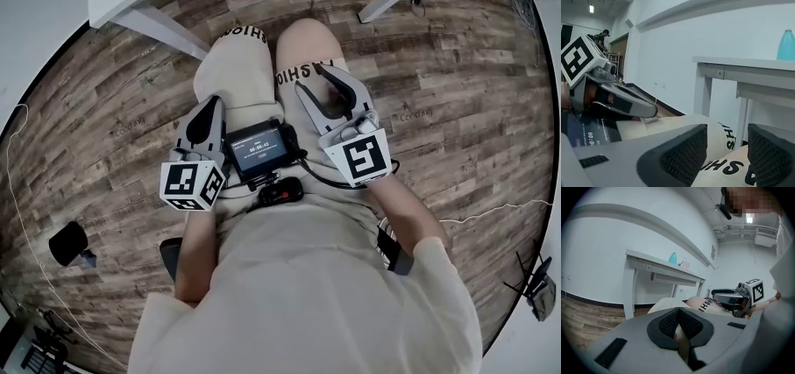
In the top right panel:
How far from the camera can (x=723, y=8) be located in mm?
962

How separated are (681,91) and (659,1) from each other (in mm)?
1657

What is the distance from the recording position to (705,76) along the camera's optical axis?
1.454ft

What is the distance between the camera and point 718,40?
3.474 feet

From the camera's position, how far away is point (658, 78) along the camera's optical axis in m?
2.066

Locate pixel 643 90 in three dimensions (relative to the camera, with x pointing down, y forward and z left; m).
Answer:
(-0.046, 2.615, 0.702)

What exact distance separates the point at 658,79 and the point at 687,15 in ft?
3.665

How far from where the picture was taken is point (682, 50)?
152.8cm

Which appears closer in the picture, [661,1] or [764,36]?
[764,36]

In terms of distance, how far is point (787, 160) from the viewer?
0.144 feet

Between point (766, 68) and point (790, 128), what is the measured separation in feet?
2.520

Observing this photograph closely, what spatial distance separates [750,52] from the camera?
804 millimetres

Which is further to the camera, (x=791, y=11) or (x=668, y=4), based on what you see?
(x=668, y=4)

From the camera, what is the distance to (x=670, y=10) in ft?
5.153

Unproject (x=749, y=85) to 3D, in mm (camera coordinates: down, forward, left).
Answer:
(-20, 346, -234)

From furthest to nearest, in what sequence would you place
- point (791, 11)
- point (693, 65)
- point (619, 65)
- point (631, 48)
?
point (619, 65) → point (631, 48) → point (693, 65) → point (791, 11)

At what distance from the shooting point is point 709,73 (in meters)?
0.425

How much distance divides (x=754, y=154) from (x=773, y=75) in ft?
0.872

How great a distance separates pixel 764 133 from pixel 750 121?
3.267ft

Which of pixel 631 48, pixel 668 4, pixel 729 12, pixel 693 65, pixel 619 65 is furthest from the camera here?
pixel 619 65

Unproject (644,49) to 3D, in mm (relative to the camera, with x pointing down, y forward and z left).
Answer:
(-914, 2581, 757)

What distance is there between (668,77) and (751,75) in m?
1.582

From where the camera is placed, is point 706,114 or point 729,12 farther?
point 729,12
